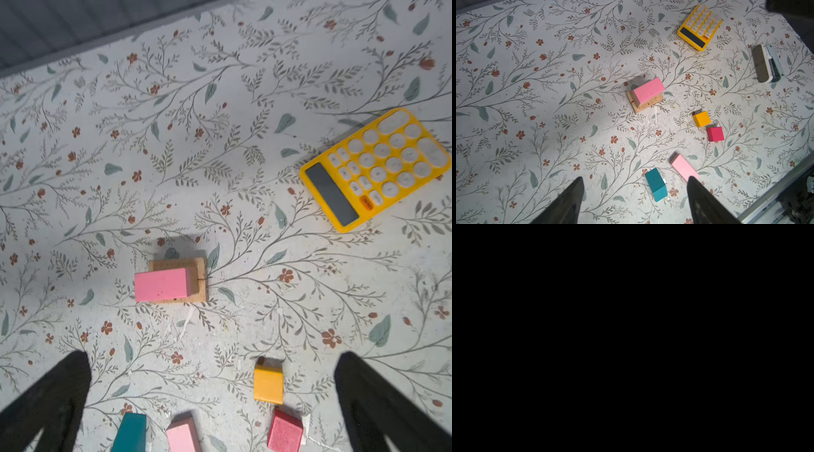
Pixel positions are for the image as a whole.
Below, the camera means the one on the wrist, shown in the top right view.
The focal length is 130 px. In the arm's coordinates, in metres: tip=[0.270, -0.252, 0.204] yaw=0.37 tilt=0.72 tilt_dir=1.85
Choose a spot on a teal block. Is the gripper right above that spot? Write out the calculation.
Teal block: at (656, 184)
Where the gripper would land: (627, 159)
Error right in the image ≈ 0.060 m
Error up in the image ≈ -0.044 m
Image right, in the arm's axes = (cos(yaw), sin(yaw)) = (cos(0.37), sin(0.37)) = (0.932, 0.362)
Image up, in the arm's axes = (-sin(yaw), cos(yaw)) = (-0.362, 0.932)
Move = error right × image right + error up × image up = 0.060 × (0.932, 0.362) + (-0.044) × (-0.362, 0.932) = (0.072, -0.019) m
Goal = tip + move = (0.270, -0.252) + (0.072, -0.019) = (0.342, -0.271) m
Distance to move = √(0.072² + (-0.019)²) = 0.074 m
Lined up (within 0.02 m)? 0.074 ≥ 0.02, so no
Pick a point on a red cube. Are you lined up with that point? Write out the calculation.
Red cube: at (715, 133)
Where the gripper would land: (627, 159)
Error right in the image ≈ 0.206 m
Error up in the image ≈ 0.052 m
Image right, in the arm's axes = (cos(yaw), sin(yaw)) = (cos(0.37), sin(0.37)) = (0.932, 0.362)
Image up, in the arm's axes = (-sin(yaw), cos(yaw)) = (-0.362, 0.932)
Move = error right × image right + error up × image up = 0.206 × (0.932, 0.362) + 0.052 × (-0.362, 0.932) = (0.173, 0.123) m
Goal = tip + move = (0.270, -0.252) + (0.173, 0.123) = (0.443, -0.129) m
Distance to move = √(0.173² + 0.123²) = 0.212 m
Lined up (within 0.02 m)? 0.212 ≥ 0.02, so no
